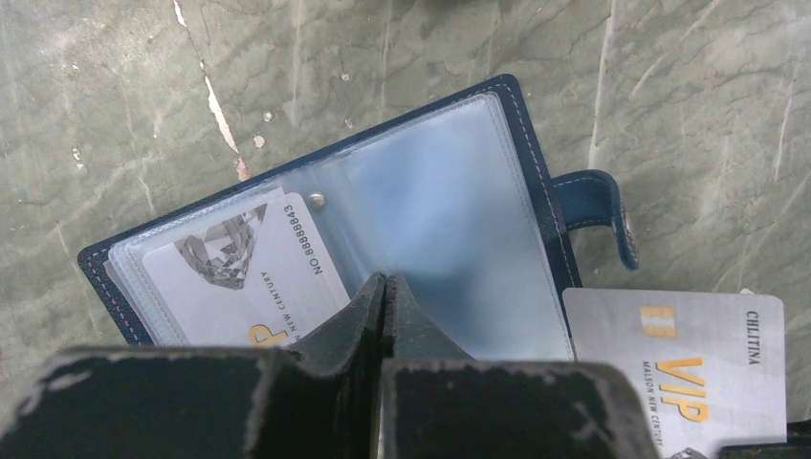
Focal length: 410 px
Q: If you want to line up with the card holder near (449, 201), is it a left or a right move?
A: The answer is right.
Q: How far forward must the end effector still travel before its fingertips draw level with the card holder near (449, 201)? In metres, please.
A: Roughly 0.021 m.
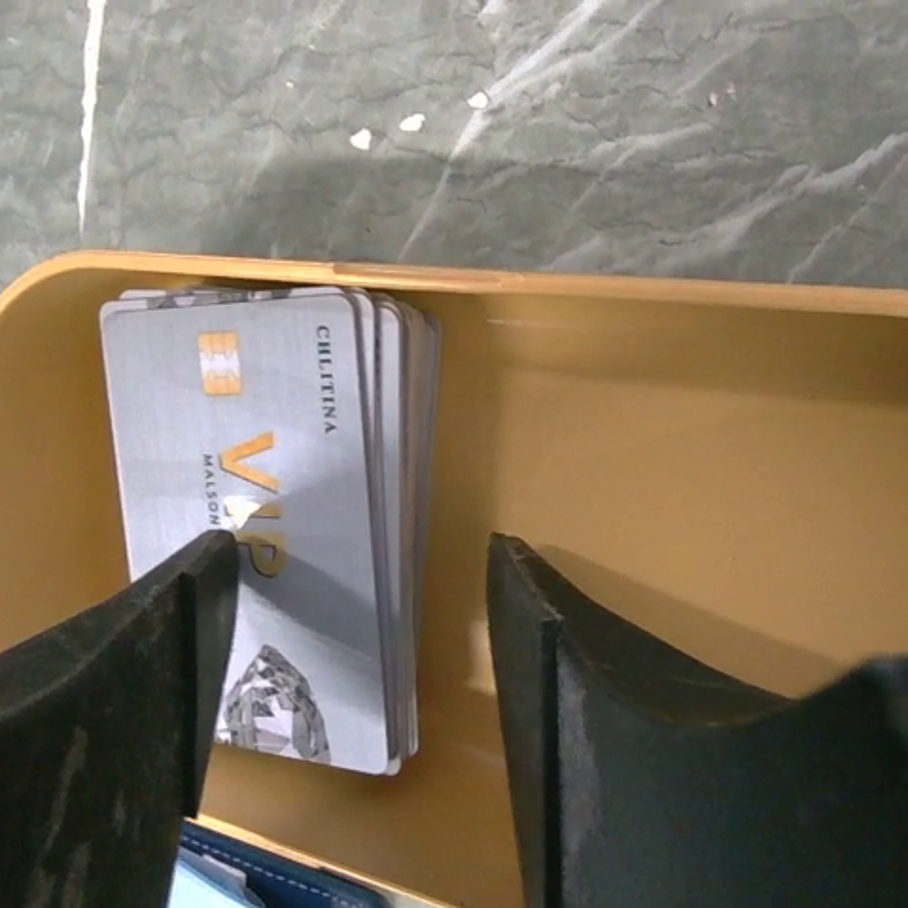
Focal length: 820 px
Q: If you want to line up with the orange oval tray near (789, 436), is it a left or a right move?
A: The answer is right.
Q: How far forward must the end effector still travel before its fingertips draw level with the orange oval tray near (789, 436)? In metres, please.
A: Roughly 0.007 m.
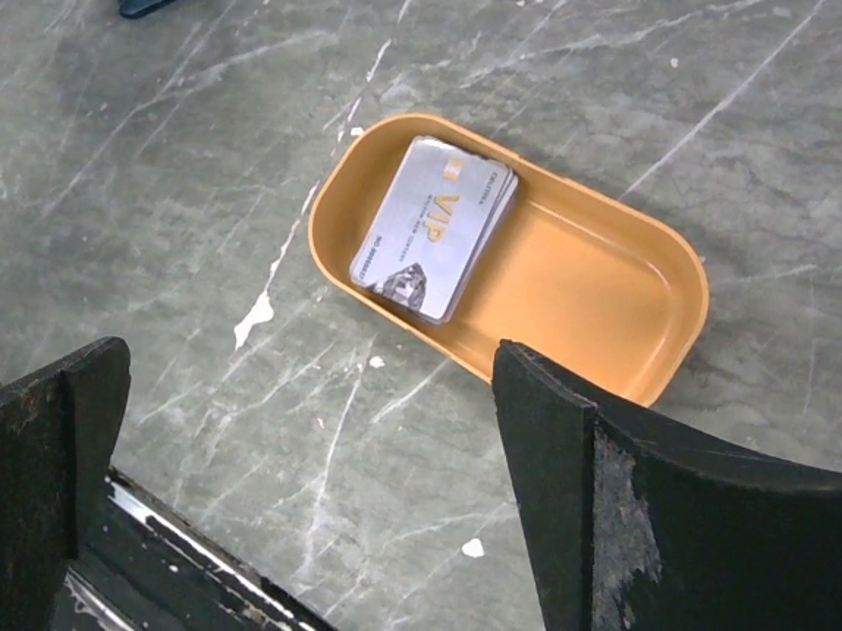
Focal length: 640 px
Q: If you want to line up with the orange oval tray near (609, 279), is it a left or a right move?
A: The answer is right.
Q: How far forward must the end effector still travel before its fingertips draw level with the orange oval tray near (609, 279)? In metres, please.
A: Roughly 0.124 m.
